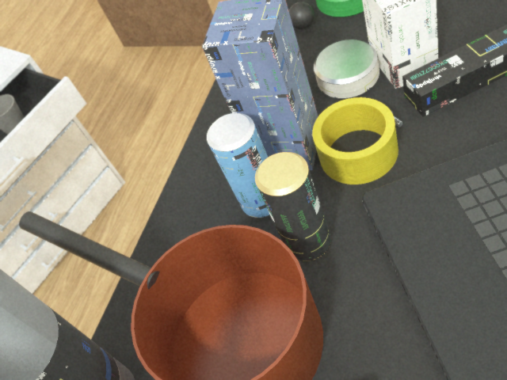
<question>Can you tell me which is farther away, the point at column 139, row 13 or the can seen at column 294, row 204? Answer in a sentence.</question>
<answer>The point at column 139, row 13 is deeper.</answer>
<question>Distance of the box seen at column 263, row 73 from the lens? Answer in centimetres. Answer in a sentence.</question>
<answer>I'd estimate 59.3 centimetres.</answer>
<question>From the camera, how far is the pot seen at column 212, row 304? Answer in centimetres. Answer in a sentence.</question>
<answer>It's about 63.6 centimetres away.</answer>
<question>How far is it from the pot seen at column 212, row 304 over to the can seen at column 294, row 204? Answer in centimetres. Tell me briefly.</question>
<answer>About 16.4 centimetres.</answer>
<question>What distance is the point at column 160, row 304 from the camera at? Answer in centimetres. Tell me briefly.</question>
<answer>Roughly 59.4 centimetres from the viewpoint.</answer>
